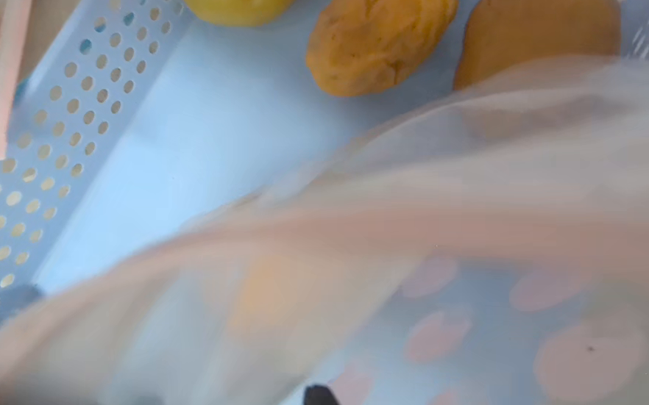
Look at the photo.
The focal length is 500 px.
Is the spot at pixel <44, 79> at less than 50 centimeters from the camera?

yep

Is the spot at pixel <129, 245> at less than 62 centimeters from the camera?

yep

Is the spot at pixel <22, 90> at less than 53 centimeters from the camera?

yep

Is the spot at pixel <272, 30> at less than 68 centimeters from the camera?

yep

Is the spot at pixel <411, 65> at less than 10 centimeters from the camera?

nope

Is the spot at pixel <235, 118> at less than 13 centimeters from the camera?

nope

